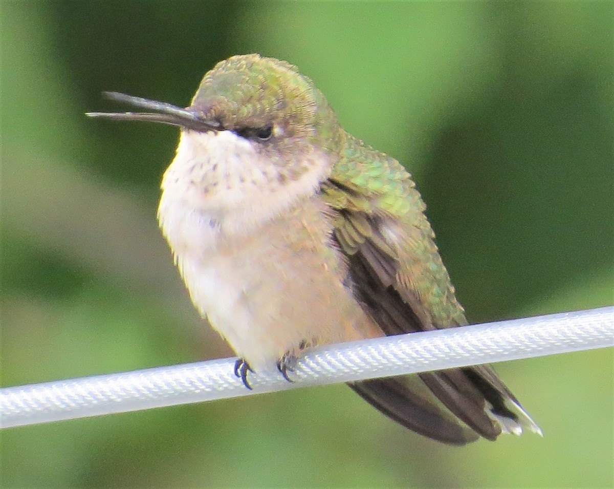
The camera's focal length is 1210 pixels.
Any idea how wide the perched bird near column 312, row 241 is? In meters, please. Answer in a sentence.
The estimated width of the perched bird near column 312, row 241 is 0.033 m.
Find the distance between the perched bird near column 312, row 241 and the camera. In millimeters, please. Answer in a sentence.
Relative to the camera, the perched bird near column 312, row 241 sits at a depth of 157 mm.
